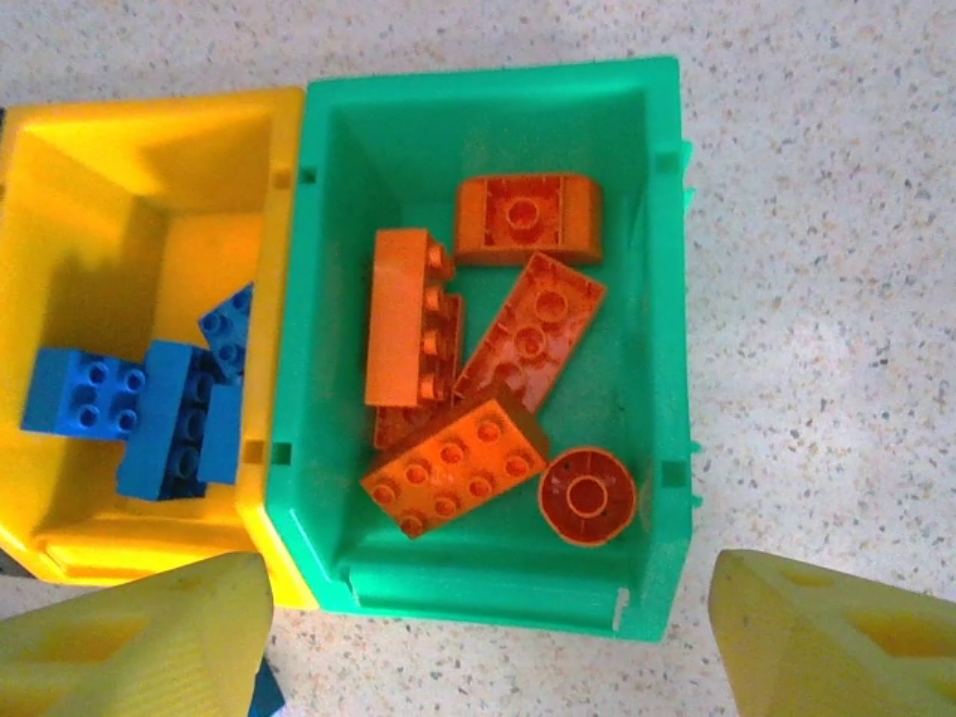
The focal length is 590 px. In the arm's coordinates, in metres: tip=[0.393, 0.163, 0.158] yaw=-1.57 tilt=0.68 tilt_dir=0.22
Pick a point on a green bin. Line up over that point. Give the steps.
Green bin: at (657, 224)
Going straight down, the gripper lands at: (549, 525)
Error right in the image ≈ 0.039 m
Error up in the image ≈ 0.087 m
Image right, in the arm's axes = (cos(yaw), sin(yaw)) = (cos(-1.57), sin(-1.57)) = (0.001, -1.000)
Image up, in the arm's axes = (-sin(yaw), cos(yaw)) = (1.000, 0.001)
Move = error right * image right + error up * image up = 0.039 * (0.001, -1.000) + 0.087 * (1.000, 0.001) = (0.087, -0.039) m
New position = tip + move = (0.393, 0.163) + (0.087, -0.039) = (0.480, 0.124) m
Length of the move = sqrt(0.087^2 + (-0.039)^2) = 0.095 m
Lined up before moving (within 0.02 m)? 0.095 >= 0.02, so no
